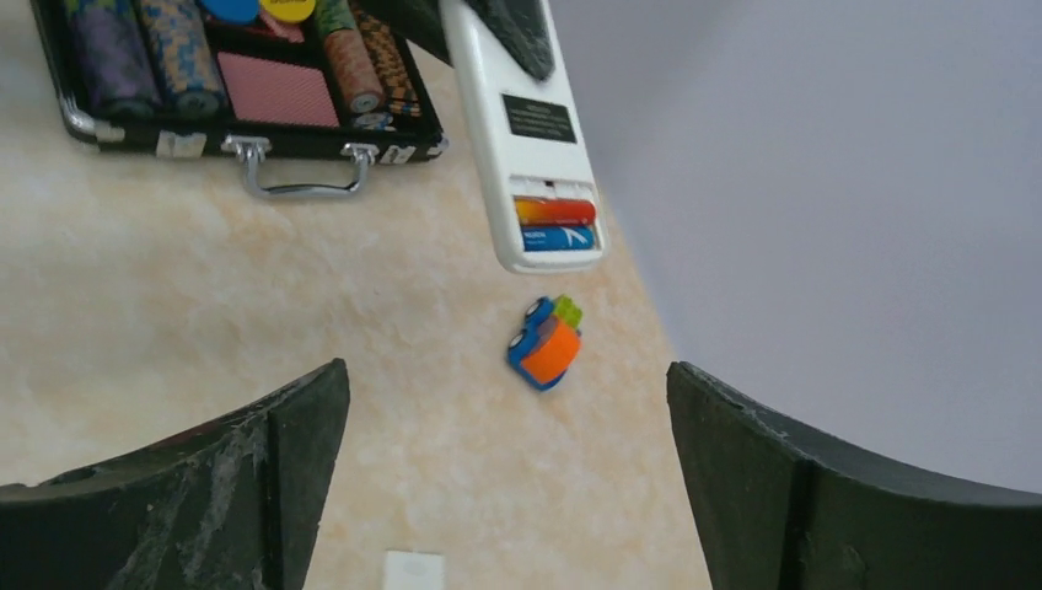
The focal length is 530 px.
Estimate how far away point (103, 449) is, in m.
0.298
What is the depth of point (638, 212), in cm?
75.2
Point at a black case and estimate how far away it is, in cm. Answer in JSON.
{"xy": [171, 138], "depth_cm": 35.7}
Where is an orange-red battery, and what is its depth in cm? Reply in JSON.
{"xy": [541, 212], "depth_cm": 20.1}
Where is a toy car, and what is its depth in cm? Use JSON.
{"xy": [544, 347], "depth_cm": 49.4}
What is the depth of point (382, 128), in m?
0.482
